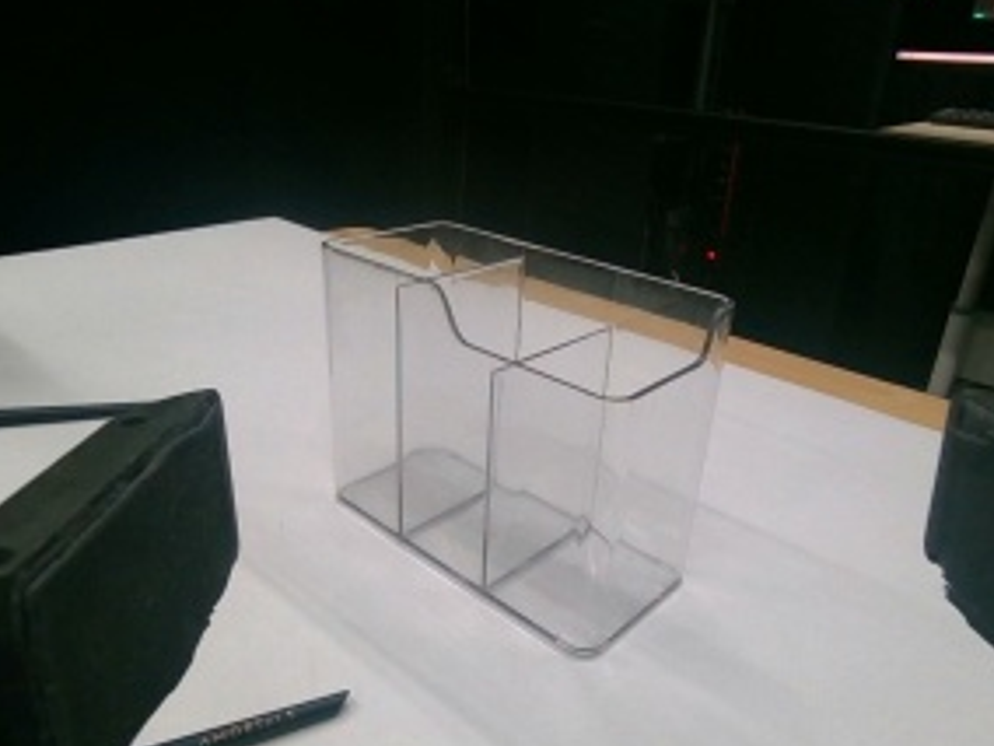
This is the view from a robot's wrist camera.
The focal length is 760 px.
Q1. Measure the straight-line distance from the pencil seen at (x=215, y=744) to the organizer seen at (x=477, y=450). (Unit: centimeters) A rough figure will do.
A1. Around 10 cm, point to point.

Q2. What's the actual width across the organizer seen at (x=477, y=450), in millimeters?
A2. It measures about 131 mm.

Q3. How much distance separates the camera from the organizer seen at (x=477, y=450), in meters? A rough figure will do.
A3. The depth is 0.23 m.

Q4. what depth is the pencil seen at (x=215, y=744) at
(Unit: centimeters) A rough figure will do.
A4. I'd estimate 19 cm.

